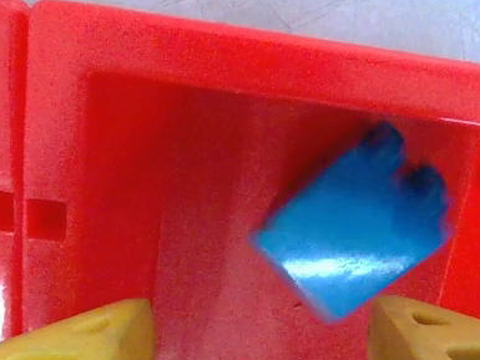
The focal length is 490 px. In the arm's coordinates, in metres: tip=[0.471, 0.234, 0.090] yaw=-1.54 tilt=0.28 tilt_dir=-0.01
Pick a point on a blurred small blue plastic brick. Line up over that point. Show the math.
Blurred small blue plastic brick: pixel (350, 221)
Spot straight below the gripper: (256, 210)
Error right in the picture ~ 0.024 m
Error up in the picture ~ 0.009 m, after correcting for the viewing angle (in raw pixels, the point is below the landing spot)
Picture right, in the arm's axes = (cos(yaw), sin(yaw)) = (cos(-1.54), sin(-1.54)) = (0.031, -1.000)
Picture up, in the arm's axes = (-sin(yaw), cos(yaw)) = (1.000, 0.031)
Move = error right * picture right + error up * picture up = 0.024 * (0.031, -1.000) + 0.009 * (1.000, 0.031) = (0.010, -0.024) m
Target = tip + move = (0.471, 0.234) + (0.010, -0.024) = (0.481, 0.210) m
Distance to move = sqrt(0.010**2 + (-0.024)**2) = 0.026 m
Lined up before moving (within 0.02 m)? 0.026 >= 0.02, so no
